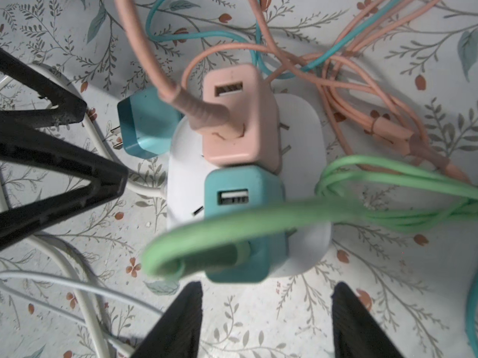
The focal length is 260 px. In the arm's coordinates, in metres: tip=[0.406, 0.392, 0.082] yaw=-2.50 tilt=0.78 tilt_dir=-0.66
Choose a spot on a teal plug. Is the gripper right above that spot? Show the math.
Teal plug: at (150, 119)
Going straight down, the gripper lands at: (285, 275)
Error right in the picture: about -0.091 m
Error up in the picture: about 0.090 m
Picture right, in the arm's axes = (cos(yaw), sin(yaw)) = (cos(-2.50), sin(-2.50)) = (-0.801, -0.598)
Picture up, in the arm's axes = (-sin(yaw), cos(yaw)) = (0.598, -0.801)
Move = error right * picture right + error up * picture up = -0.091 * (-0.801, -0.598) + 0.090 * (0.598, -0.801) = (0.127, -0.018) m
Goal = tip + move = (0.406, 0.392) + (0.127, -0.018) = (0.533, 0.374) m
Length of the move = sqrt(0.127^2 + (-0.018)^2) = 0.128 m
Lined up (within 0.02 m)? 0.128 >= 0.02, so no
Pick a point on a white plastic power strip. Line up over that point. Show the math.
White plastic power strip: at (301, 133)
Going straight down, the gripper lands at: (285, 275)
Error right in the picture: about 0.013 m
Error up in the picture: about 0.070 m
Picture right, in the arm's axes = (cos(yaw), sin(yaw)) = (cos(-2.50), sin(-2.50)) = (-0.801, -0.598)
Picture up, in the arm's axes = (-sin(yaw), cos(yaw)) = (0.598, -0.801)
Move = error right * picture right + error up * picture up = 0.013 * (-0.801, -0.598) + 0.070 * (0.598, -0.801) = (0.031, -0.064) m
Goal = tip + move = (0.406, 0.392) + (0.031, -0.064) = (0.437, 0.328) m
Length of the move = sqrt(0.031^2 + (-0.064)^2) = 0.071 m
Lined up already (within 0.02 m)? 0.071 >= 0.02, so no
